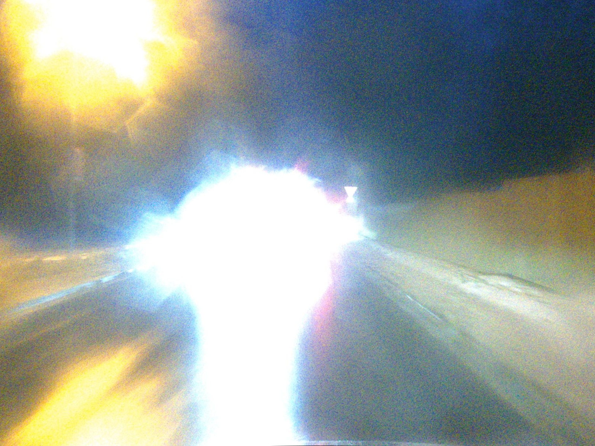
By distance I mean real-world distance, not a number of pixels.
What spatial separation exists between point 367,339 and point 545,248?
18.0 ft

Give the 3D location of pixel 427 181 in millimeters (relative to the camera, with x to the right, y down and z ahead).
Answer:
(8643, -2602, 39780)

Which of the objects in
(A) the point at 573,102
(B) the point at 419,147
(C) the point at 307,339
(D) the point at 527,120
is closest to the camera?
(C) the point at 307,339

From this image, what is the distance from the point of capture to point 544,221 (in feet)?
37.5

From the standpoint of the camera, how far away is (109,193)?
54797 mm

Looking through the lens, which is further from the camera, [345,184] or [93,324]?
[345,184]

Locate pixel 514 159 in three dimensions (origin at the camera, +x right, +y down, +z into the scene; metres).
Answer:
(15.93, -4.47, 43.53)

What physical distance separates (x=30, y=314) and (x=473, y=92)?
40.8 metres

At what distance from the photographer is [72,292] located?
1165 cm

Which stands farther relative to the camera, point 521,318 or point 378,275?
point 378,275

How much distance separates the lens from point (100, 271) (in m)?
14.7

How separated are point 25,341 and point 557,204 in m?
8.85

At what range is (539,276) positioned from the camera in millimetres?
11579

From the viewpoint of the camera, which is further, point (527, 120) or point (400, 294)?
point (527, 120)

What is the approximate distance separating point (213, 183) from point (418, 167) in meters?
18.1

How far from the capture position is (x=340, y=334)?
7.86 meters

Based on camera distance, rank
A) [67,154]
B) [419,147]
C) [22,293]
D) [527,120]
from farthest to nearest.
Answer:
[419,147] > [527,120] > [67,154] > [22,293]

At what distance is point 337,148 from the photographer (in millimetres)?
40018

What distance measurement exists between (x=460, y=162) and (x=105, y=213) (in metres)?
31.3

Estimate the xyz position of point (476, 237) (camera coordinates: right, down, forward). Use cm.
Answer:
(481, 37, 1593)

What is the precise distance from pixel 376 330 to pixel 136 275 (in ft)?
29.6

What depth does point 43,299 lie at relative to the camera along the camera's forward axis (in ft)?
34.1

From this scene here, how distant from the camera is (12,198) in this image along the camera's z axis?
2123 inches
